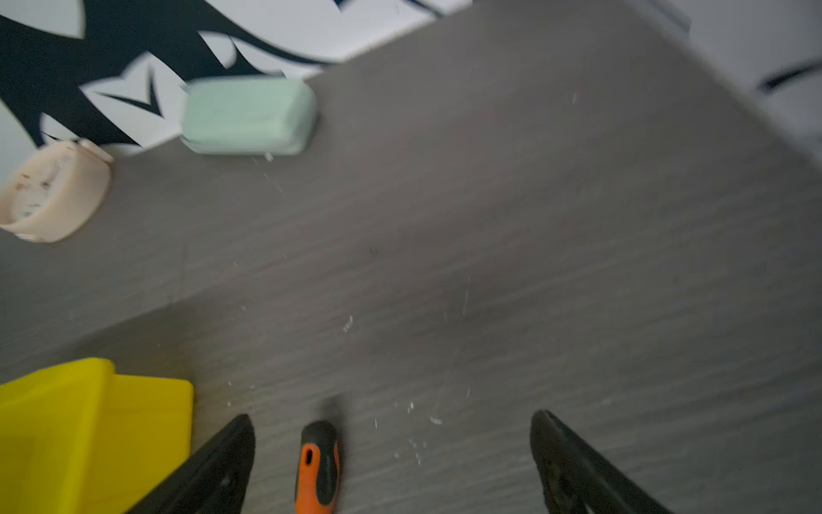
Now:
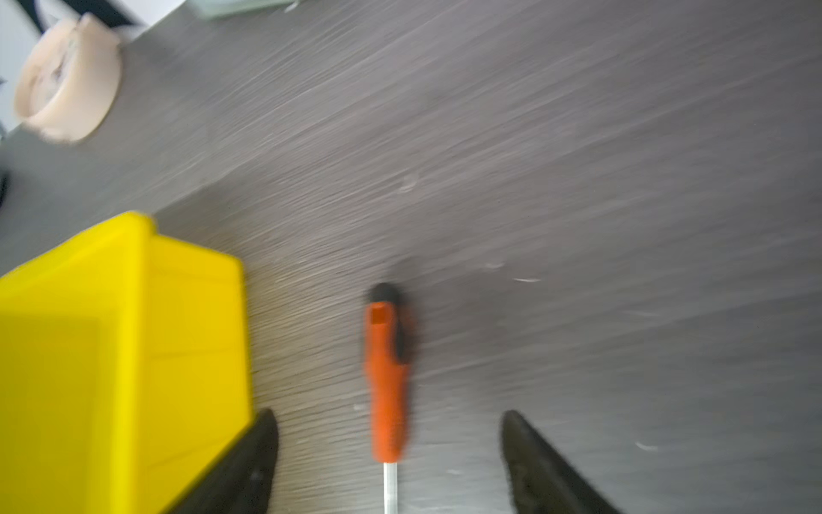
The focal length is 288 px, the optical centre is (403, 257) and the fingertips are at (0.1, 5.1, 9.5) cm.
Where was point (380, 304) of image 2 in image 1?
[313, 446]
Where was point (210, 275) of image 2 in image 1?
[163, 404]
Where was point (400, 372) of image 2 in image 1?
[327, 510]
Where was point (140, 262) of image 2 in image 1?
[97, 404]
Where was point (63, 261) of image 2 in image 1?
[19, 397]
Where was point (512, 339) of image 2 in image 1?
[423, 476]
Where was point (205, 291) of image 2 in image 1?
[155, 422]
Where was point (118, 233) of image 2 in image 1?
[81, 375]
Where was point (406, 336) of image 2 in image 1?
[335, 472]
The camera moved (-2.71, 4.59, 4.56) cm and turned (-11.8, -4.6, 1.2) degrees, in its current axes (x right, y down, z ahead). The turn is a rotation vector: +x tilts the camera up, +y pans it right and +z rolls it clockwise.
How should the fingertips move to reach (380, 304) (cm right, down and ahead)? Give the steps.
In image 1: (313, 446)
Lens distortion: small, but non-square pixels can throw off triangulation
Depth ≈ 15.5 cm
Right of the camera = (x - centre x) × depth / focal length = (380 - 403) × 15.5 / 288 = -1.2 cm
Down from the camera = (y - centre y) × depth / focal length = (304 - 257) × 15.5 / 288 = 2.5 cm
From the fingertips = (right, down, depth) - fingertips = (-1.2, 2.5, 15.5) - (0.1, 5.1, 9.5) = (-1.3, -2.6, 6.0) cm
Would the fingertips close on that exact spot? no
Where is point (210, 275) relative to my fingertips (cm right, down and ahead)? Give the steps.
In image 1: (163, 404)
Lens distortion: small, but non-square pixels can throw off triangulation
Depth ≈ 19.3 cm
Right of the camera = (x - centre x) × depth / focal length = (210 - 403) × 19.3 / 288 = -12.9 cm
Down from the camera = (y - centre y) × depth / focal length = (275 - 257) × 19.3 / 288 = 1.2 cm
From the fingertips = (right, down, depth) - fingertips = (-12.9, 1.2, 19.3) - (0.1, 5.1, 9.5) = (-13.0, -3.9, 9.8) cm
Would the fingertips close on that exact spot? no
